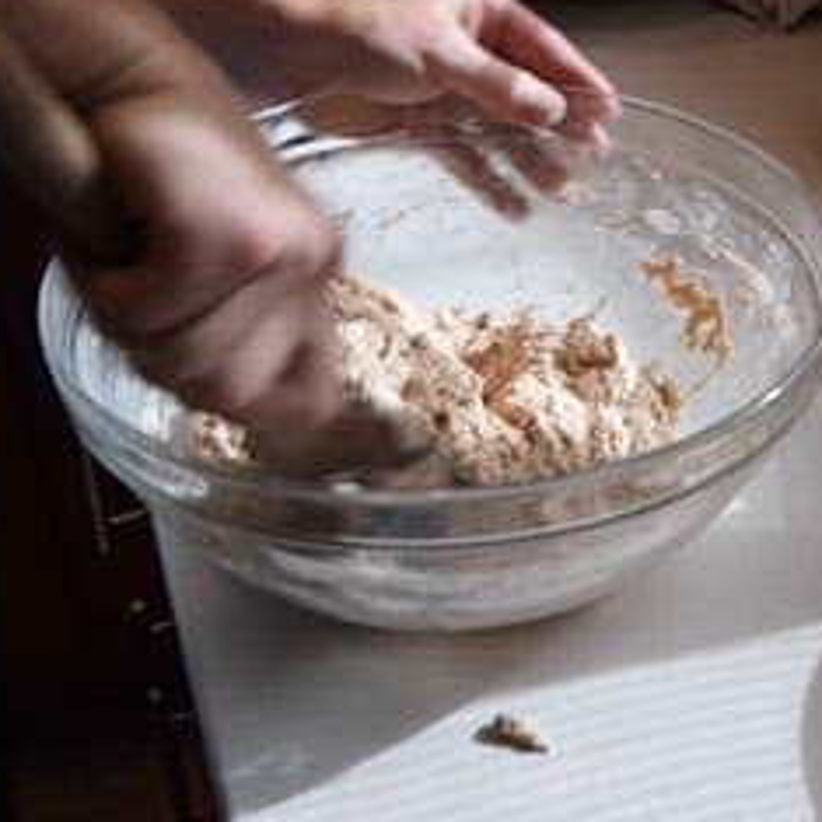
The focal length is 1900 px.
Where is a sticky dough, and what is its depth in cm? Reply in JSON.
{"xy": [491, 386], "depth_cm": 74.2}
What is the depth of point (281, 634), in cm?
68.9
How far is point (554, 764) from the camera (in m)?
0.64
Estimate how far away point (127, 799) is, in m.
1.41
